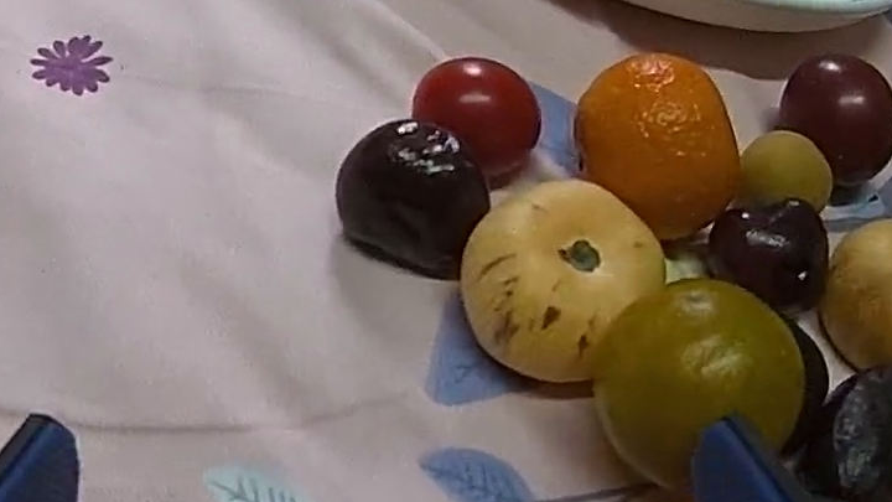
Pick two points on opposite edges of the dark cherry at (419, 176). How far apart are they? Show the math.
Physical size ≈ 3.2 cm
Opposite edges: (380, 257), (443, 129)
Apparent size = √((443 − 380)² + (257 − 129)²) = 143 px
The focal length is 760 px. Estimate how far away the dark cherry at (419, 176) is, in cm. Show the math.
Depth = focal length × physical size / apparent size = 760 × 3.2 / 143 = 17.0 cm
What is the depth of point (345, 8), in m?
0.237
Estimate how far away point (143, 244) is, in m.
0.176
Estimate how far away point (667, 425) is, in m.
0.118
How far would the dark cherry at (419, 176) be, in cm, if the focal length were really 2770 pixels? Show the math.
Depth = focal length × physical size / apparent size = 2770 × 3.2 / 143 = 62.0 cm
